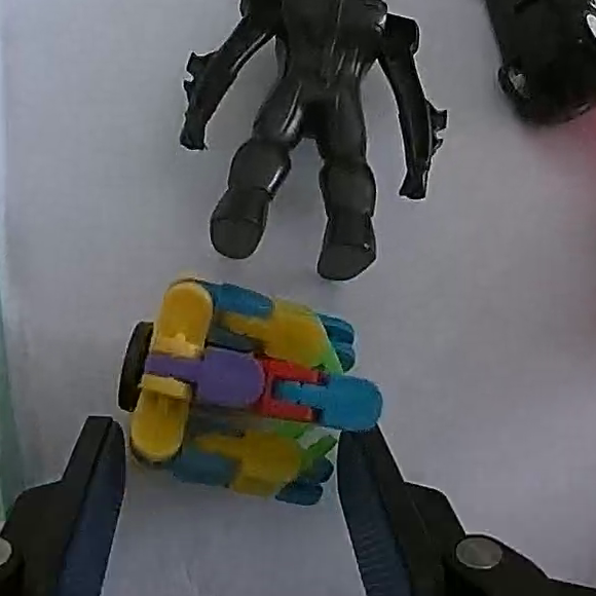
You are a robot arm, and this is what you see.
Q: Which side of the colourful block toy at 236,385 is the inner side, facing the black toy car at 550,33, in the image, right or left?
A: right
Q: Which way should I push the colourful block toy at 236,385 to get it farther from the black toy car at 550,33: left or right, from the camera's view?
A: left
